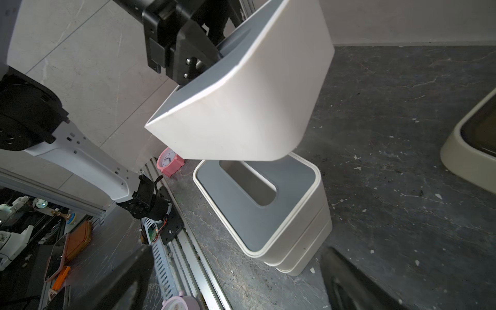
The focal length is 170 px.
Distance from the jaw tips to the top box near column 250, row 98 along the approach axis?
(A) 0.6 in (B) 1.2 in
(B)
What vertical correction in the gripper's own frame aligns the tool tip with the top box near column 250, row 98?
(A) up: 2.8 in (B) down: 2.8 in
(A)
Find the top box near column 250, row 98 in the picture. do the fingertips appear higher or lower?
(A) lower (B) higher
(A)
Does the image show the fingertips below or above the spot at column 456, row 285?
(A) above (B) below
(A)
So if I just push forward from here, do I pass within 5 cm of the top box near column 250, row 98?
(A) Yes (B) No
(B)
